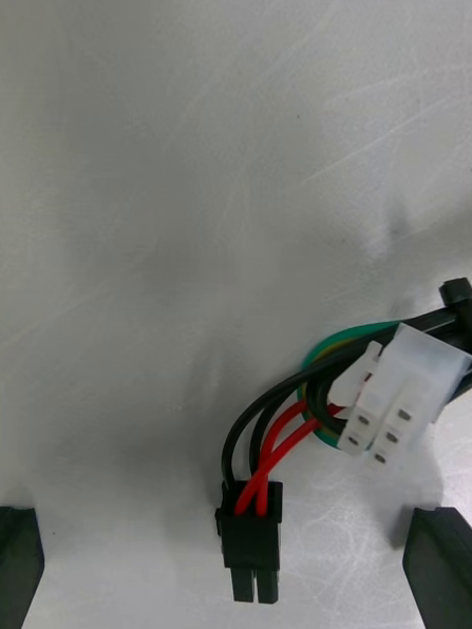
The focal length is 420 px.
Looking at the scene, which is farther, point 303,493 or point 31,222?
point 303,493

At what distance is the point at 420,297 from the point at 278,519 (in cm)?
5.6

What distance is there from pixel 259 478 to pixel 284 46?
3.29 inches

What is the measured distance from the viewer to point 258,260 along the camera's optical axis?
0.083 metres

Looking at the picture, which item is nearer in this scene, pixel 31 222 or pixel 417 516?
pixel 31 222

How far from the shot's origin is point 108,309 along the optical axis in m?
0.084

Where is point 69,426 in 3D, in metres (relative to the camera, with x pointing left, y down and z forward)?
(0.037, 0.025, 0.091)

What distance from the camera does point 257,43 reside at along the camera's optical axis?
0.238ft

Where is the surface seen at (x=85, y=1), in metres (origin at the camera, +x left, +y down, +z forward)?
(0.025, -0.053, 0.069)

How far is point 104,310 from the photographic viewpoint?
8.4 centimetres

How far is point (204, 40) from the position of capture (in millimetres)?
72

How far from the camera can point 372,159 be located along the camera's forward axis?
79 mm

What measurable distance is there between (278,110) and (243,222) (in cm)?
2.1

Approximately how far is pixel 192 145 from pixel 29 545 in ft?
0.310

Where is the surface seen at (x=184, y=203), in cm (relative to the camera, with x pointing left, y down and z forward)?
(1.0, -2.1, 7.9)

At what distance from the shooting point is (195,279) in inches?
3.28

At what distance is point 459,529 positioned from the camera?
88mm

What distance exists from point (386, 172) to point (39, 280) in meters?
0.071

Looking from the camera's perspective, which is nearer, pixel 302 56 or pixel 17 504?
pixel 302 56

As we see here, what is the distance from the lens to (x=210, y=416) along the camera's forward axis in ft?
0.303

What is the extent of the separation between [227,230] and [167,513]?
6.8 cm
